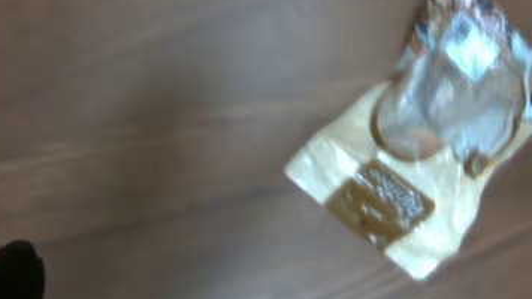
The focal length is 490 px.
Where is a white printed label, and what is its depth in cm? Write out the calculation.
Position in the image: (469, 50)
Edge pixels: (449, 28), (488, 66)
Apparent span = sqrt((488 - 449)^2 + (66 - 28)^2) = 54 px
Physical span: about 4.6 cm
Distance = focal length * physical span / apparent span = 490 * 4.6 / 54 = 41.7 cm
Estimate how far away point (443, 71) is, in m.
0.404
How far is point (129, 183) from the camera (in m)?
0.392
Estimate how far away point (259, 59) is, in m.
0.407
